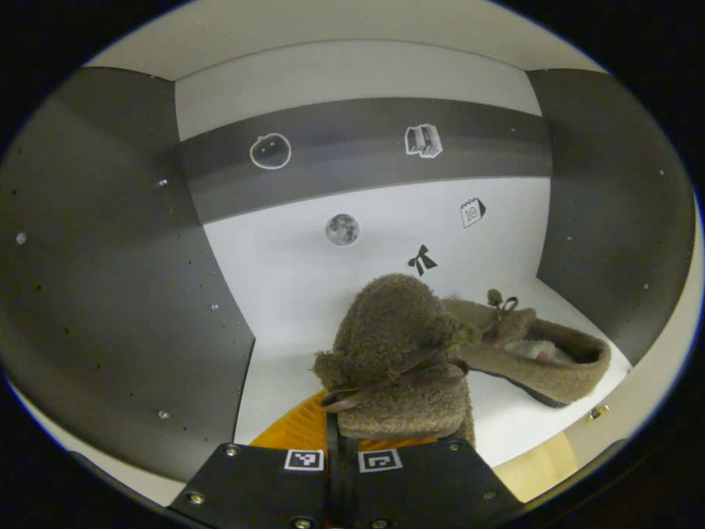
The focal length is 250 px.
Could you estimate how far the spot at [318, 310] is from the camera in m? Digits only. 0.334
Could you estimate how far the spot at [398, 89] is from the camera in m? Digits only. 0.210
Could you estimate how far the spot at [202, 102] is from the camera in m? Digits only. 0.181
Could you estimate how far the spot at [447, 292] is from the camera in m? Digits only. 0.356
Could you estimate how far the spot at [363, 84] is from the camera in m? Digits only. 0.204
